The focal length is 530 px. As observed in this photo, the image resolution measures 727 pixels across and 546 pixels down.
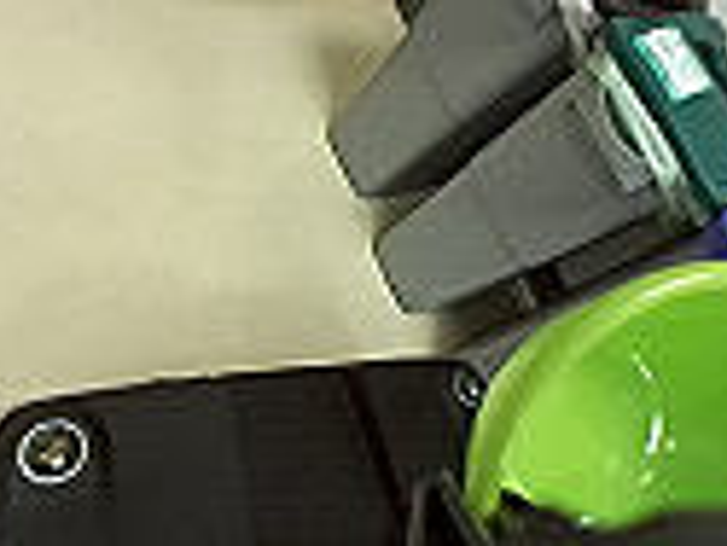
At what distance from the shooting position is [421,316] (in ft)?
4.026

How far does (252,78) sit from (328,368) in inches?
30.67

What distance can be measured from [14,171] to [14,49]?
9.57 inches

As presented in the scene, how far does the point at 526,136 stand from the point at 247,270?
562 millimetres

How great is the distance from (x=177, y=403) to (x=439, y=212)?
2.166 feet

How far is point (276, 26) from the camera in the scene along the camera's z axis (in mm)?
1313

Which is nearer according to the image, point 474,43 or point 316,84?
point 474,43

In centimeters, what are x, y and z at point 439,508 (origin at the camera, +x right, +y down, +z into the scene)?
(2.2, 6.8, 15.1)

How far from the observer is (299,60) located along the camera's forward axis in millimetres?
1322

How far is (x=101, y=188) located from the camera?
92.6cm

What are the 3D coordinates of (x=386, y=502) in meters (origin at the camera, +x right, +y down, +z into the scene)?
(0.029, 0.287, 0.658)

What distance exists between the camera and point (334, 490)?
0.639 metres

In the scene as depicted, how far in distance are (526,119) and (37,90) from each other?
0.846 m

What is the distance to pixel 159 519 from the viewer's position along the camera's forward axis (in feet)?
1.666

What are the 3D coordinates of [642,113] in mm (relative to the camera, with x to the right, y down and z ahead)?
(390, -224, 730)

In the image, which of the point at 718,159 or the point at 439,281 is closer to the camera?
the point at 718,159

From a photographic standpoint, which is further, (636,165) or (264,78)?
(264,78)

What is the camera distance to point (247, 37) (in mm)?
1249

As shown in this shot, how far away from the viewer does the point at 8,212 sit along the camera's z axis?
2.754 ft

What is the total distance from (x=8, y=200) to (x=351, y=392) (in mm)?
627

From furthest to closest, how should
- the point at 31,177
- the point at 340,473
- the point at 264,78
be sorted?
the point at 264,78 → the point at 31,177 → the point at 340,473

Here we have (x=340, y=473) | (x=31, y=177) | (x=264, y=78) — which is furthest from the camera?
(x=264, y=78)

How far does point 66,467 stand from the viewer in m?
0.488
